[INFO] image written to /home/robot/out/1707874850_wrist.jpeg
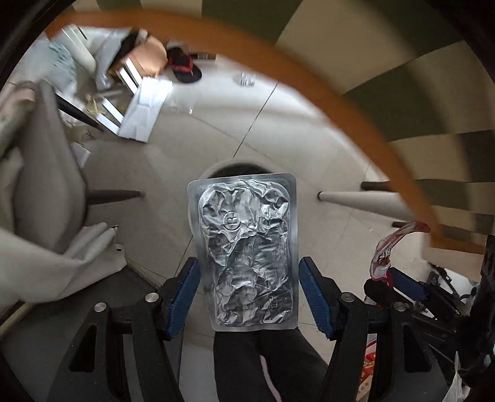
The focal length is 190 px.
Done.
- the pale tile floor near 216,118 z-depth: 61.1 cm
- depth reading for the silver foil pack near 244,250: 10.6 cm
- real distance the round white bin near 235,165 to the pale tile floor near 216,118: 31.9 cm
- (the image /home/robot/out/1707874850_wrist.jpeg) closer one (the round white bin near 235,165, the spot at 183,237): the round white bin near 235,165
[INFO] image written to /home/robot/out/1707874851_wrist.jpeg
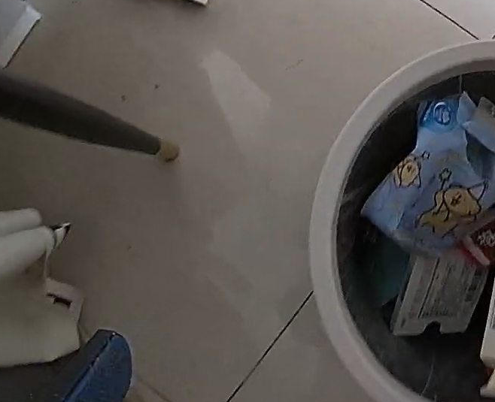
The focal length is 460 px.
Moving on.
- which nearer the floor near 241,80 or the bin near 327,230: the bin
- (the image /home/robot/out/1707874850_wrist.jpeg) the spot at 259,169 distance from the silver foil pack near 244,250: 33.1 cm
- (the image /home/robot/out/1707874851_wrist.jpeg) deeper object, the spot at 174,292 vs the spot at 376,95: the spot at 174,292
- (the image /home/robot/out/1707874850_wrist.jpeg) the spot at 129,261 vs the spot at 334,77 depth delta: 49.5 cm
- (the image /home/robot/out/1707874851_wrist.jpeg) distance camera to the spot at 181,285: 52.3 cm
